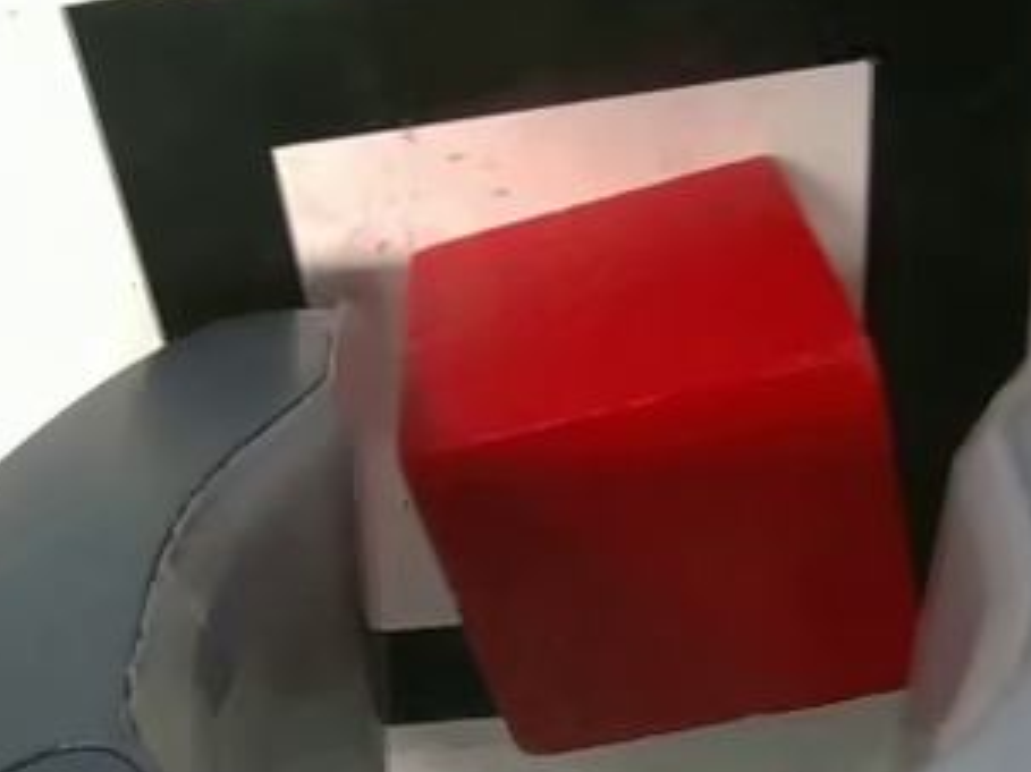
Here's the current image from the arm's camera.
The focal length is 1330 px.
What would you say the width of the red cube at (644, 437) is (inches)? 1.5 in.
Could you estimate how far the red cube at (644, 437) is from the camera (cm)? 11.2 cm.
